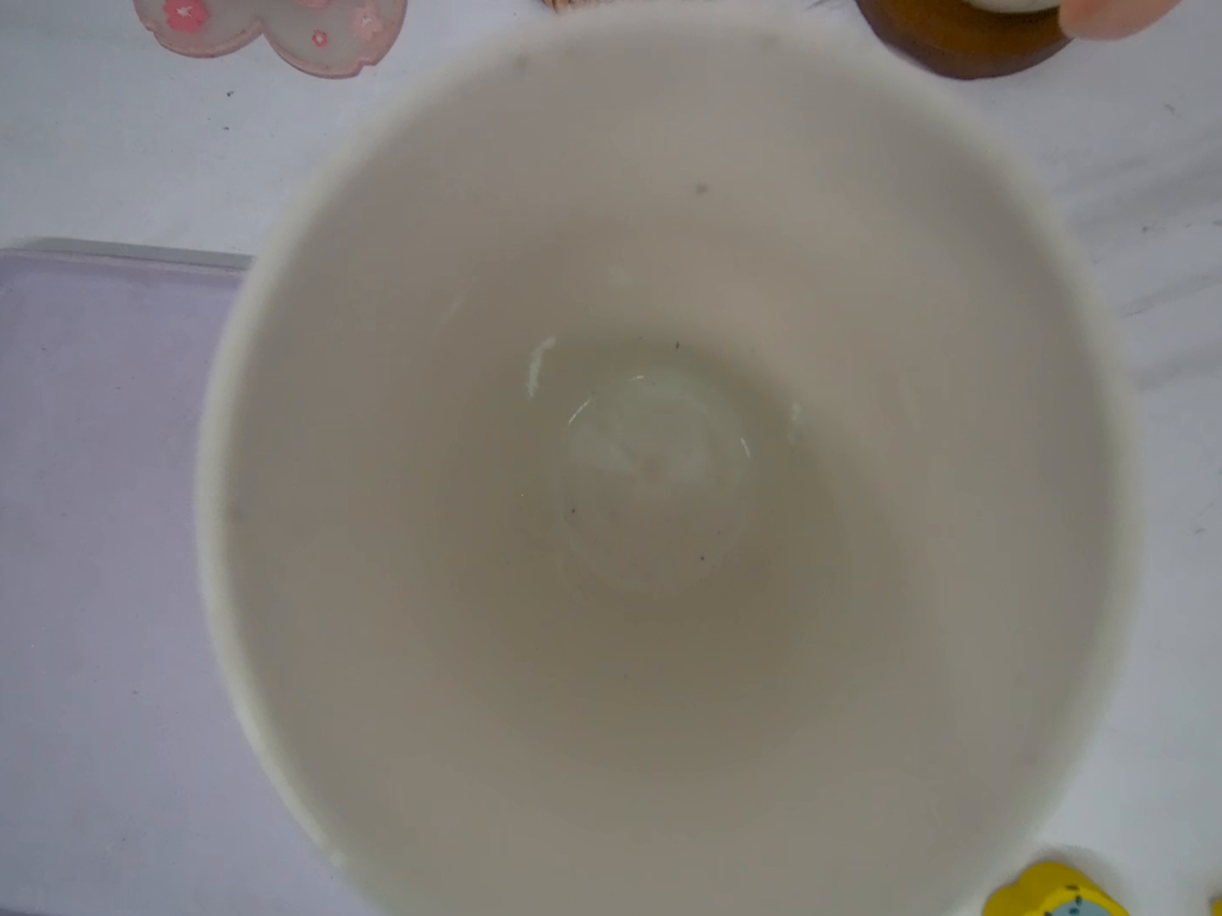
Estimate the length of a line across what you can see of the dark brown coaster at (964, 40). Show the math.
Real size ≈ 6.9 cm
Opposite edges: (882, 39), (1067, 39)
Apparent size = 1067 - 882 = 185 px
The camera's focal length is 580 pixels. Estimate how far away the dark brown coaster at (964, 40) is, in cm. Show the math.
Distance = focal length · real size / apparent size = 580 · 6.9 / 185 = 21.6 cm
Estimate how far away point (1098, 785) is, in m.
0.229
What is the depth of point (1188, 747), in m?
0.227
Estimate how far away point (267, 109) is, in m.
0.245
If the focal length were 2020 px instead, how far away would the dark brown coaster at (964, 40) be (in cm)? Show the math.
Distance = focal length · real size / apparent size = 2020 · 6.9 / 185 = 75.3 cm
